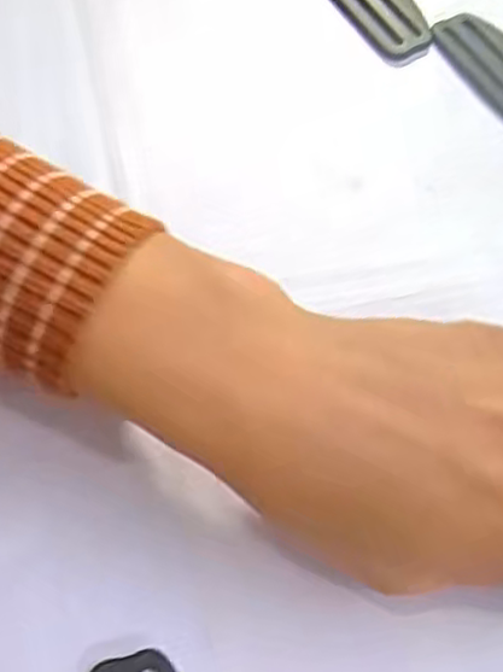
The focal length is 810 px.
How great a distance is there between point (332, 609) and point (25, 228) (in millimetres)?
133

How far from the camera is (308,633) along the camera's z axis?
8.86 inches

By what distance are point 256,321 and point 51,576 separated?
97 mm

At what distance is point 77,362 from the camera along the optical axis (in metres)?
0.193

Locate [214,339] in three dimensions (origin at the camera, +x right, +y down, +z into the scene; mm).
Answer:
(-9, 1, 193)

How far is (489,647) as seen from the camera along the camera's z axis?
8.97 inches

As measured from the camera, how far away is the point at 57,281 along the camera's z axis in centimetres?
19.4

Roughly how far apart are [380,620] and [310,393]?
0.078 m

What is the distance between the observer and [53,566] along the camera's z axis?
230 mm

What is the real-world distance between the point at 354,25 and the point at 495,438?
0.738 feet

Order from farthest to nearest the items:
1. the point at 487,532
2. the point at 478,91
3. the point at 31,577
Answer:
the point at 478,91 > the point at 31,577 > the point at 487,532

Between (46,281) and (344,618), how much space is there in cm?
12.4

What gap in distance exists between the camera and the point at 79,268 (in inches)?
7.74

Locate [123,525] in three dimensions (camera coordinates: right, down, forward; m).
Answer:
(-0.038, 0.056, 0.237)

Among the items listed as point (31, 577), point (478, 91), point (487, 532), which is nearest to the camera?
point (487, 532)

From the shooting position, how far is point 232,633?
224 mm

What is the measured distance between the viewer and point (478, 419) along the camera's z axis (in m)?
0.193

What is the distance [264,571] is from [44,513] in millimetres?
67

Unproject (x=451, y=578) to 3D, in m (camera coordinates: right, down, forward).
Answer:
(0.049, 0.059, 0.198)

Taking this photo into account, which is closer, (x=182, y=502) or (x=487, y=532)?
(x=487, y=532)

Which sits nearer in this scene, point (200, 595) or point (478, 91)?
point (200, 595)

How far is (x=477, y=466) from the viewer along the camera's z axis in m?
0.187

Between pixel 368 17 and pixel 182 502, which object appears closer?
pixel 182 502
